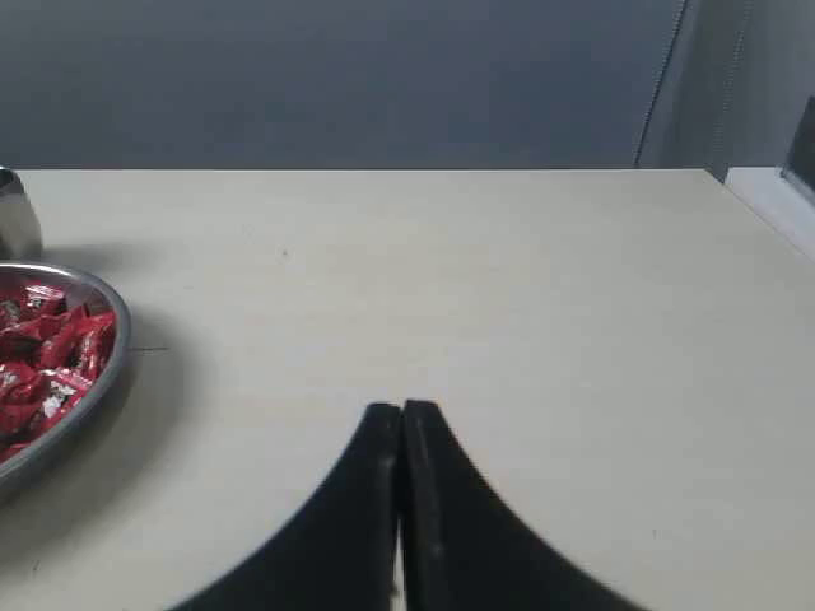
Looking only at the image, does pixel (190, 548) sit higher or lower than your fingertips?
Pixel (190, 548) is lower in the image.
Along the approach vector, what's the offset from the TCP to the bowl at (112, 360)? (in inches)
Roughly 8.6 inches ahead of the tips.
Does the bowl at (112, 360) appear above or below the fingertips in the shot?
In the shot, the bowl at (112, 360) is above the fingertips.
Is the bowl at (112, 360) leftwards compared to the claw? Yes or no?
Yes.
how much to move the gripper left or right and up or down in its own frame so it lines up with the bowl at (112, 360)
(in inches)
Move 6.4 inches to the left and 3.8 inches down.
